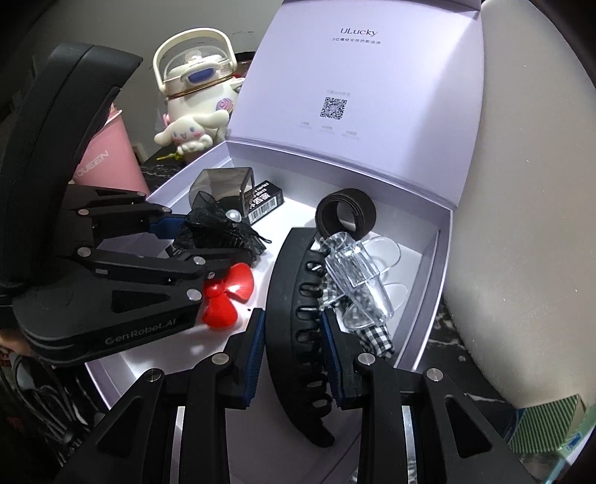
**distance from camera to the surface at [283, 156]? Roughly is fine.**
7 inches

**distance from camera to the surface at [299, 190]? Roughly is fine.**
8 inches

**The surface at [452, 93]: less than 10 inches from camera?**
yep

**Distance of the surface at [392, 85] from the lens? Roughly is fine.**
5 inches

